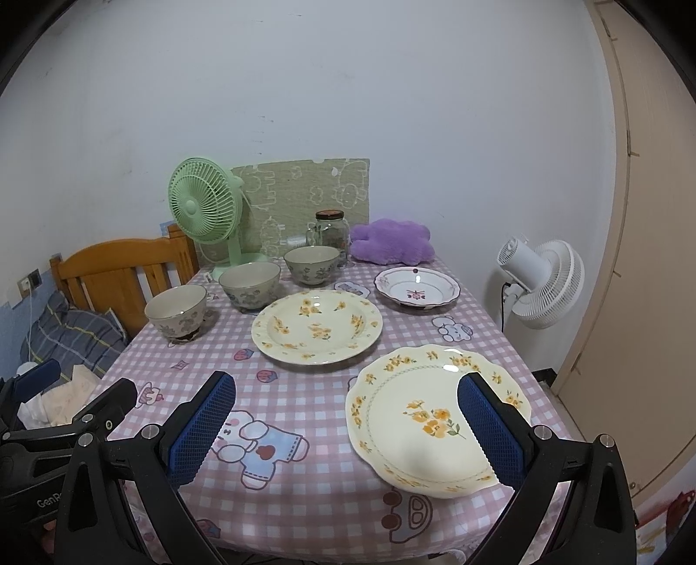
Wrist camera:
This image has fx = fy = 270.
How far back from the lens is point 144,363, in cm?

About 35.3 cm.

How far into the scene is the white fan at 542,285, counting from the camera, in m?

About 0.610 m.

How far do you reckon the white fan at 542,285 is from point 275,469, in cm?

About 76.5 cm.

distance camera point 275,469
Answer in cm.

About 22.8 cm.

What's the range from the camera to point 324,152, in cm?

About 65.1 cm.

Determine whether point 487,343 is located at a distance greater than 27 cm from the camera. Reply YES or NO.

YES.

